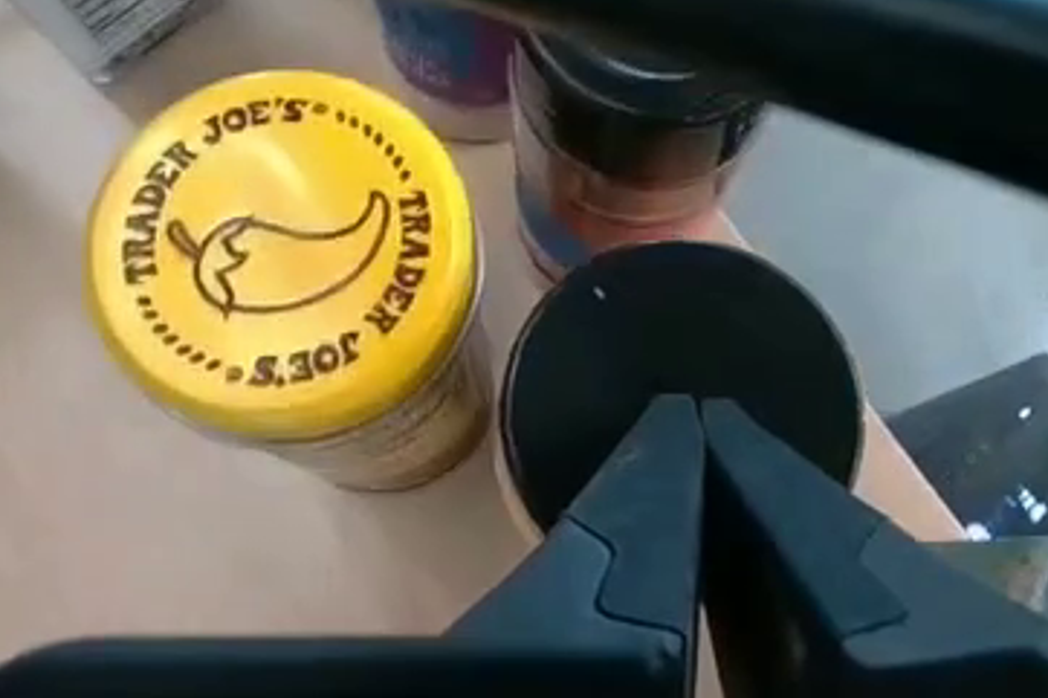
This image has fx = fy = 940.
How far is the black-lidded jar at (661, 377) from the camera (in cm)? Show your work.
Real size ≈ 4.6 cm
Opposite edges: (501, 402), (842, 350)
Size in the image = √((842 - 501)² + (402 - 350)²) = 345 px
Depth = focal length · real size / size in the image = 940 · 4.6 / 345 = 12.5 cm
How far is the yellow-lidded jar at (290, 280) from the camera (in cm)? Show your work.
Real size ≈ 4.7 cm
Opposite edges: (88, 280), (482, 280)
Size in the image = 482 - 88 = 394 px
Depth = focal length · real size / size in the image = 940 · 4.7 / 394 = 11.2 cm
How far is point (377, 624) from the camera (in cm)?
20.5
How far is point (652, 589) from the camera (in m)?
0.06
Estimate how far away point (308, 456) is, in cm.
13.0
